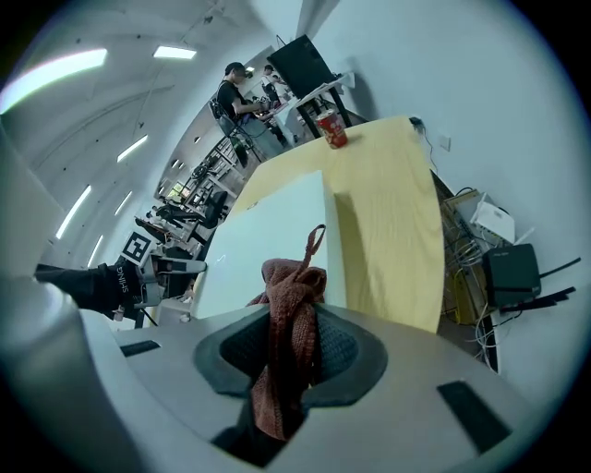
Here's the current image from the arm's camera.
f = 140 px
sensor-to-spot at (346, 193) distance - 9.1 inches
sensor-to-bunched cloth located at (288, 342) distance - 3.1 inches
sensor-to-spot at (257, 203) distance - 11.1 inches
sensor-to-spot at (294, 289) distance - 3.6 inches
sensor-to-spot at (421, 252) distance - 4.8 inches
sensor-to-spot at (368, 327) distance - 2.4 inches
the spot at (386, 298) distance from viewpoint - 4.9 inches
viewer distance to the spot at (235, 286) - 7.9 inches
